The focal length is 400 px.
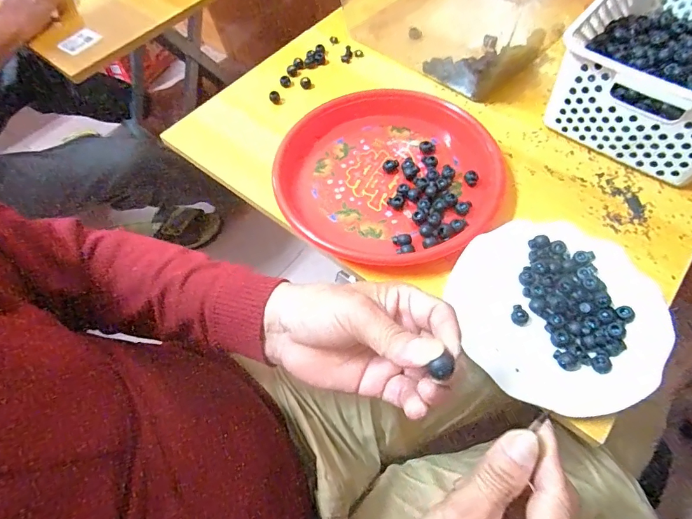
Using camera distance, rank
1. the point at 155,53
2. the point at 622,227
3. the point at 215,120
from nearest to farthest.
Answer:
1. the point at 622,227
2. the point at 215,120
3. the point at 155,53

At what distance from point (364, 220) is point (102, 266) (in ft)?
0.821

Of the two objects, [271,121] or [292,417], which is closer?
[292,417]

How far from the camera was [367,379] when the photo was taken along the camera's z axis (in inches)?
10.86

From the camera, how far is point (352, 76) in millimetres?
594

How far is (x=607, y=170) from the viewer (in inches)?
18.54

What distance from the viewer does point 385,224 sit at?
1.453 ft

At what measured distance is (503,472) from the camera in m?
0.222

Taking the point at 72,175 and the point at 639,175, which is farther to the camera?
the point at 72,175

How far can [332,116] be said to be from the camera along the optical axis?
50.8 cm

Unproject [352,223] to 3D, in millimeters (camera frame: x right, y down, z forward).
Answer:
(7, -39, 441)

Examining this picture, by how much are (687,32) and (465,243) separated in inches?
14.50

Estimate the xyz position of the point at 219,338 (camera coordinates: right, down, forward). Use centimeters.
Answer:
(-9.7, 6.0, 30.7)

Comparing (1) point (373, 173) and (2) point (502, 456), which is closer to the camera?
(2) point (502, 456)

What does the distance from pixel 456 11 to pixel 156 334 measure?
2.044 feet

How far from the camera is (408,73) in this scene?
57.0 centimetres

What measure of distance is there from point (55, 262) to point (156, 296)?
7.6 cm

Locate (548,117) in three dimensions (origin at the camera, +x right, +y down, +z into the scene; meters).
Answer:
(0.247, -0.174, 0.492)

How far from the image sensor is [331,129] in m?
0.508

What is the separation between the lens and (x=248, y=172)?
0.594m

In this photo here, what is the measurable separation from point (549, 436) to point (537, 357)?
0.135 m

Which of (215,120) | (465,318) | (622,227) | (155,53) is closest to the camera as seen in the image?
(465,318)

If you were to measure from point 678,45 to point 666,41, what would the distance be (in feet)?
0.062
